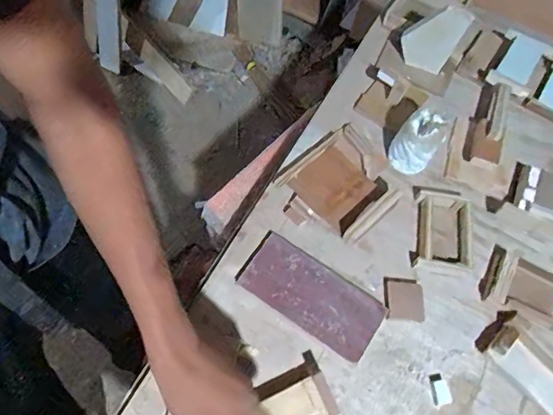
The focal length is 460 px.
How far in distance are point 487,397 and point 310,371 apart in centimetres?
23.8

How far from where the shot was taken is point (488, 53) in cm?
90.4

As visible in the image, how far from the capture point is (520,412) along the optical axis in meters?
0.61

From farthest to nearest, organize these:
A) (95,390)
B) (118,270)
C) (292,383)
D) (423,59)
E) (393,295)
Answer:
(95,390)
(423,59)
(393,295)
(292,383)
(118,270)

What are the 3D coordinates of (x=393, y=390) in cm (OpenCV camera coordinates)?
(15.3, 24.0, 62.1)

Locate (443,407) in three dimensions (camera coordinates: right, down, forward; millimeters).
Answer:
(215, 257, 612)

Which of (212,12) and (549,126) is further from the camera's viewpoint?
(212,12)

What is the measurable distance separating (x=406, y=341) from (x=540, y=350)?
168mm

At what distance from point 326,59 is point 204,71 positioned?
49.0 centimetres

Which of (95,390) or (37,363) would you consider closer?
(37,363)

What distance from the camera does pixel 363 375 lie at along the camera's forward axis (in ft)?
2.06

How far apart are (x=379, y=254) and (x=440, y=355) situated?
0.521 feet

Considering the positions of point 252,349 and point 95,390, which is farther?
point 95,390

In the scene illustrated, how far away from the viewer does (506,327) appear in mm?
636

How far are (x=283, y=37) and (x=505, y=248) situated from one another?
1.38m

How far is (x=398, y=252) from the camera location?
69.8 centimetres

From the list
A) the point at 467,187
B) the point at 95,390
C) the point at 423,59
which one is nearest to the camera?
the point at 467,187

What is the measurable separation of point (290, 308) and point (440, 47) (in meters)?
0.50

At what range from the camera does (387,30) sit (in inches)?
34.60

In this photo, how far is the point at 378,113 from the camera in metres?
0.79

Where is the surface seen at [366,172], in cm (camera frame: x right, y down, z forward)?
(13.8, -5.4, 71.6)

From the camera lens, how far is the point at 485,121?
766 mm

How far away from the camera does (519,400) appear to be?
24.17 inches
